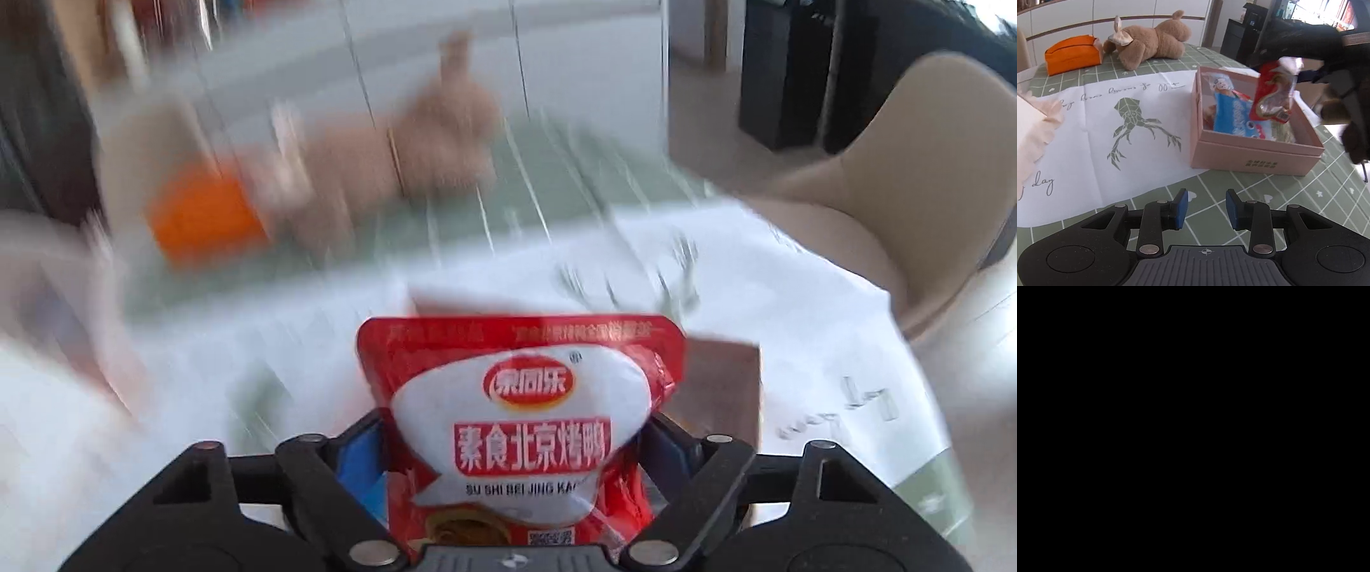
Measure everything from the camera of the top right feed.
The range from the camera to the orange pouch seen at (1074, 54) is 38 centimetres.
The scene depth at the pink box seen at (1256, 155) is 25 centimetres.
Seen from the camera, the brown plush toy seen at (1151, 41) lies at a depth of 44 centimetres.
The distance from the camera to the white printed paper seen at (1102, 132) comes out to 28 centimetres.
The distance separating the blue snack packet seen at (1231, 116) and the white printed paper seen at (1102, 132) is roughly 20 centimetres.
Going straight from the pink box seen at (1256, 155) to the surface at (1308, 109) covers 35 centimetres.
